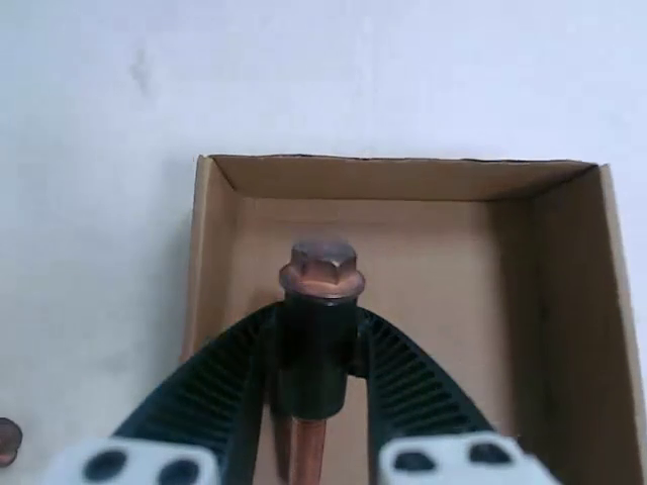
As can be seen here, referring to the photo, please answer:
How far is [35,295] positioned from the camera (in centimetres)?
18.7

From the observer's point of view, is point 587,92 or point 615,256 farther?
point 587,92

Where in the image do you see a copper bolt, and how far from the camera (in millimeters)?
(321, 268), 113 millimeters

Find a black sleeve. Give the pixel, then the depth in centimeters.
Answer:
(311, 353), 11.8 centimeters

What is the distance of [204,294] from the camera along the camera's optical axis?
16.3 centimetres

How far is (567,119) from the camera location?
225 millimetres

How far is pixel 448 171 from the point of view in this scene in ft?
0.56

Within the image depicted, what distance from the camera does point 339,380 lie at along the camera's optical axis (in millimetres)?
125

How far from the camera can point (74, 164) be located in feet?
0.64

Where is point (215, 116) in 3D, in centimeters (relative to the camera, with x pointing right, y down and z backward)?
(-5.3, -5.7, -20.5)

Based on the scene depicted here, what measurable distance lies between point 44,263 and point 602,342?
0.22 meters

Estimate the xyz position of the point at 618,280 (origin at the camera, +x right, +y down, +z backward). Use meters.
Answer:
(0.096, 0.013, -0.156)

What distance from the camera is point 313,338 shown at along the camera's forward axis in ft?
0.38

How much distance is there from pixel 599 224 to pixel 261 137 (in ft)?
0.47

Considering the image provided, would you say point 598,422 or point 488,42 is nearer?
point 598,422

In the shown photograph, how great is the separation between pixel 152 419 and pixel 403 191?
0.451 ft

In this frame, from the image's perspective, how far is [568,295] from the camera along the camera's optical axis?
18.1 cm

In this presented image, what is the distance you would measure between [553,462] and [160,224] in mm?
191
